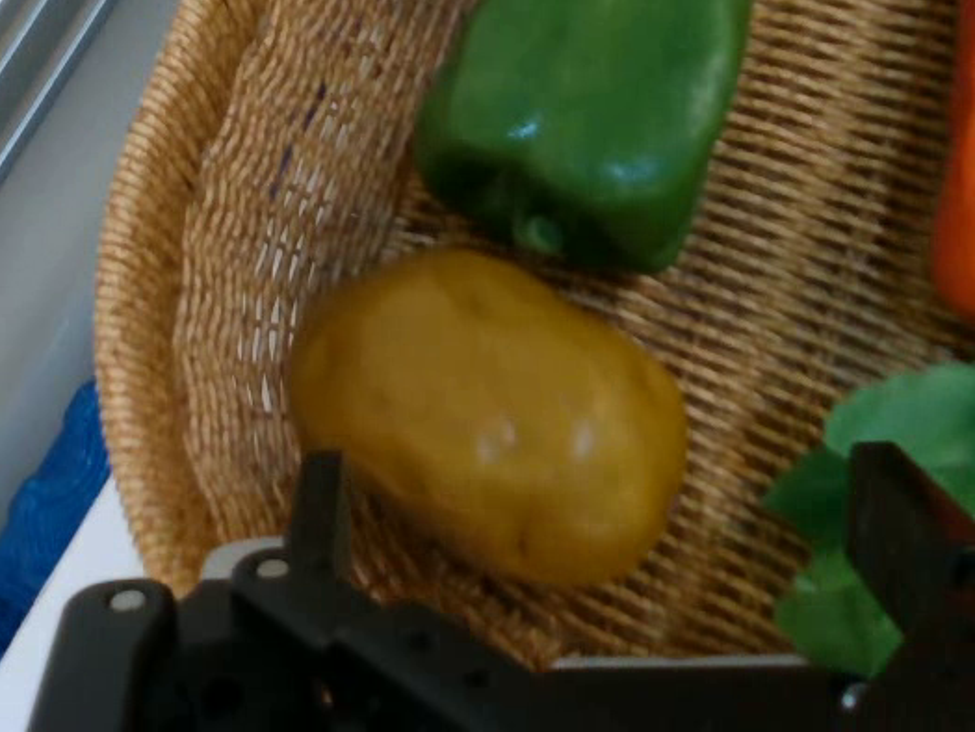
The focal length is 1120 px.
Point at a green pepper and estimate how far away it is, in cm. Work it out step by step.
Position in the image: (576, 108)
Opposite edges: (466, 24), (727, 111)
Span in pixels = √((727 − 466)² + (111 − 24)²) = 275 px
Physical span ≈ 5.9 cm
Distance from the camera = focal length × physical span / span in pixels = 1120 × 5.9 / 275 = 24.0 cm
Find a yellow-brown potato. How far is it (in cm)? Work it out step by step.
Position in the image: (481, 402)
Opposite edges: (322, 303), (663, 522)
Span in pixels = √((663 − 322)² + (522 − 303)²) = 405 px
Physical span ≈ 8.8 cm
Distance from the camera = focal length × physical span / span in pixels = 1120 × 8.8 / 405 = 24.3 cm
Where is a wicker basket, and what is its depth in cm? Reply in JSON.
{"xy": [266, 184], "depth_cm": 27.9}
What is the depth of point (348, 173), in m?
0.29
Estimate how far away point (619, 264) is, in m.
0.26
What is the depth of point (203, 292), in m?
0.27
